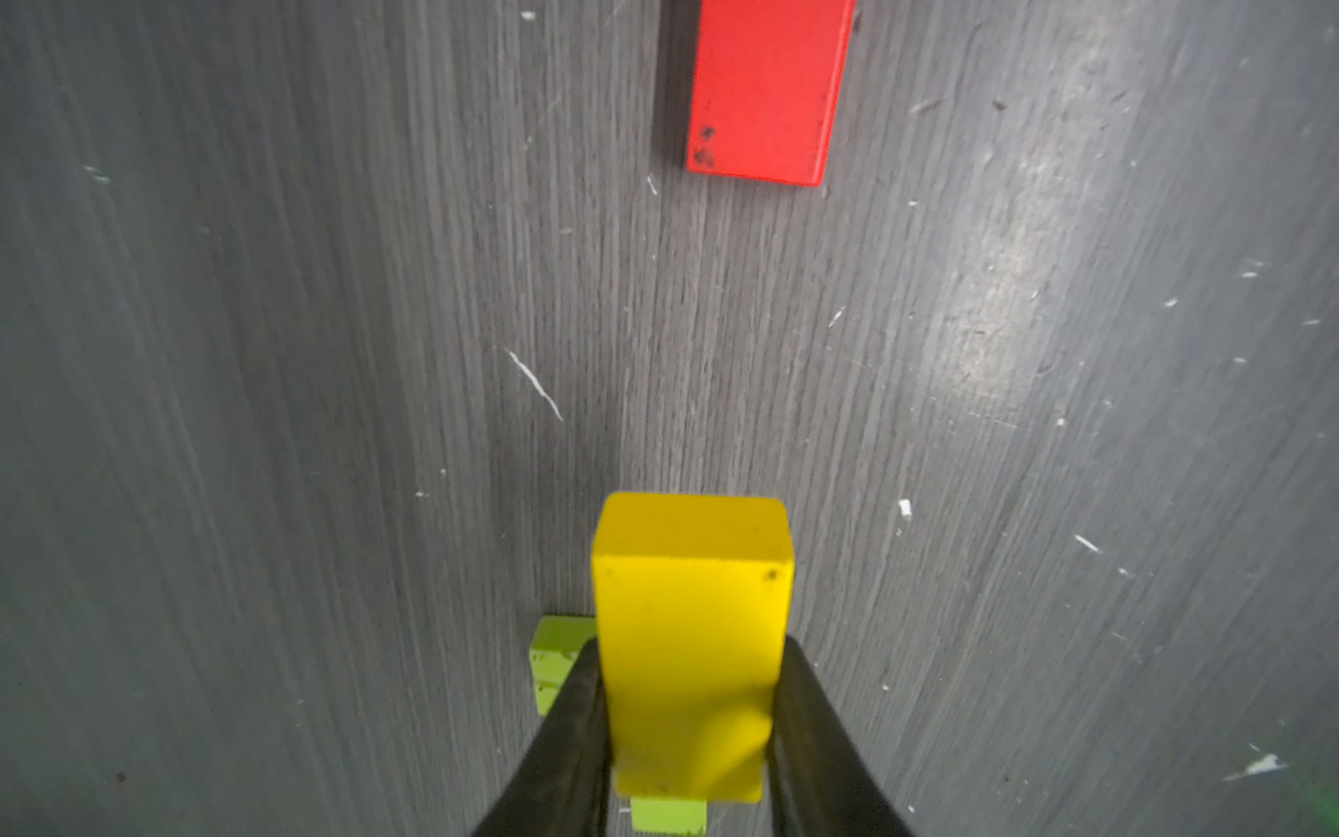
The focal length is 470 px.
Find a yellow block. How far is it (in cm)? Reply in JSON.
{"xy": [690, 637], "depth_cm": 7.2}
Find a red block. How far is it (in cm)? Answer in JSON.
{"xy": [768, 87], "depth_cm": 9.3}
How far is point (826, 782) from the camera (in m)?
0.061
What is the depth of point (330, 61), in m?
0.109
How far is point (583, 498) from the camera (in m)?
0.148
